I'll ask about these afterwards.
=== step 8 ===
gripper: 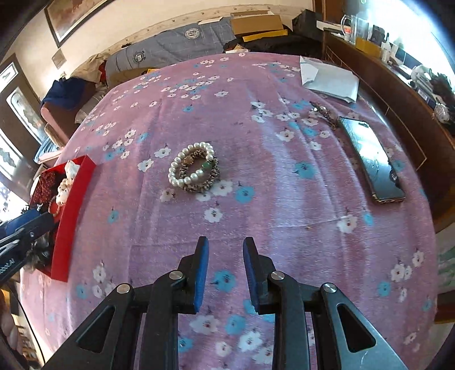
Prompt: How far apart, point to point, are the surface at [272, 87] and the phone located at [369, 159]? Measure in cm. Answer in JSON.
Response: {"value_cm": 23.9}

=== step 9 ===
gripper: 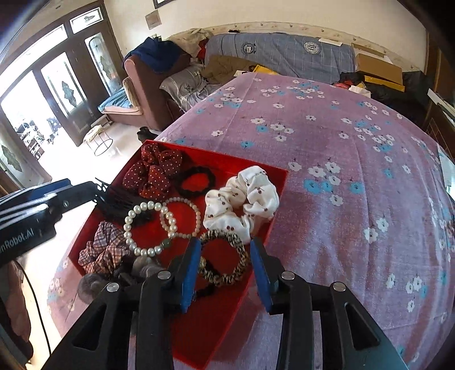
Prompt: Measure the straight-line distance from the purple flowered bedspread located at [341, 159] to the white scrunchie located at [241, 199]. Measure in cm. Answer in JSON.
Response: {"value_cm": 18.9}

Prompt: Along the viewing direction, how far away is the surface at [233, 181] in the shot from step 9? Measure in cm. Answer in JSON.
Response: {"value_cm": 21.1}

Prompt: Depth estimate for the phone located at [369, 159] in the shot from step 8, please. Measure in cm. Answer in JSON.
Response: {"value_cm": 18.3}

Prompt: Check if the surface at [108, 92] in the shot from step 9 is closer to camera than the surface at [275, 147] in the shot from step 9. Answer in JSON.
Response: {"value": false}

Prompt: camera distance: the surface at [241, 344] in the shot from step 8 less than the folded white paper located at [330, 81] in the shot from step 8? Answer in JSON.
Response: {"value": true}

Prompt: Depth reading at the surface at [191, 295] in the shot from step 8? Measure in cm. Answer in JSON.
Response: {"value_cm": 6.8}

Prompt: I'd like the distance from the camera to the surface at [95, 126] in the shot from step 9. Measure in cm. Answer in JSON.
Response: {"value_cm": 171.1}

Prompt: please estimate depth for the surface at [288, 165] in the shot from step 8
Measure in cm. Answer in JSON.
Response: {"value_cm": 20.6}

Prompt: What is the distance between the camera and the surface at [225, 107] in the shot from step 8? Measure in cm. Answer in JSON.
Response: {"value_cm": 28.5}

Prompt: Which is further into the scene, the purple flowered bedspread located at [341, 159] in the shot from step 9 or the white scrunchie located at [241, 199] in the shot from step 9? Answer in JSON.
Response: {"value": "purple flowered bedspread"}

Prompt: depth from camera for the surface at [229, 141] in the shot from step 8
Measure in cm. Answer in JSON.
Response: {"value_cm": 24.1}

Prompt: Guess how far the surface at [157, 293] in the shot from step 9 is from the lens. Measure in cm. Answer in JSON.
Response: {"value_cm": 6.3}

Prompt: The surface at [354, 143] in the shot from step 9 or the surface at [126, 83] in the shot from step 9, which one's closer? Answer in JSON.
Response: {"value": "surface at [354, 143] in the shot from step 9"}

